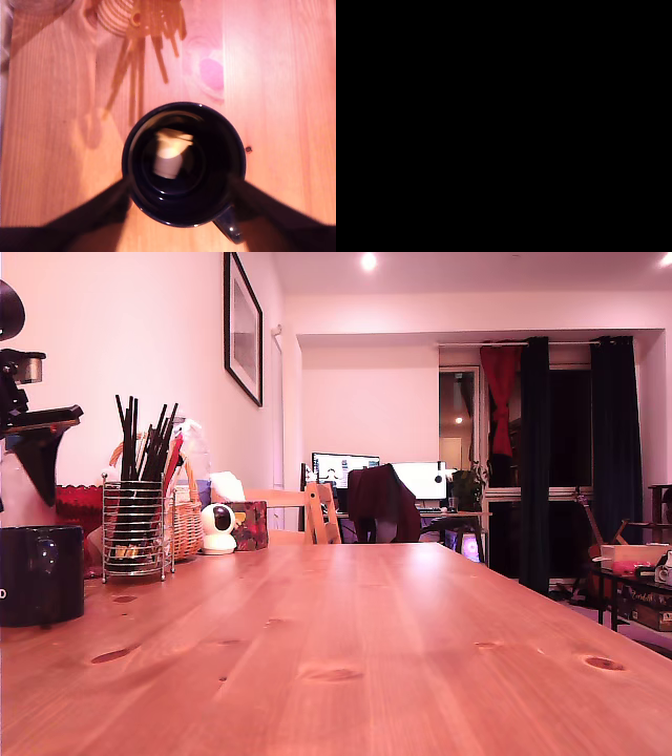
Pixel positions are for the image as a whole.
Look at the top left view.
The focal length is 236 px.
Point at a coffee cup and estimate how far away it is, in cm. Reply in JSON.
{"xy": [183, 163], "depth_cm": 22.0}
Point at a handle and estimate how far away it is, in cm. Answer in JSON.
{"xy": [231, 229], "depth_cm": 16.7}
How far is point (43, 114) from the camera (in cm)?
24.9
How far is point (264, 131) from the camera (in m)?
0.264
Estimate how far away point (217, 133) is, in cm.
18.2
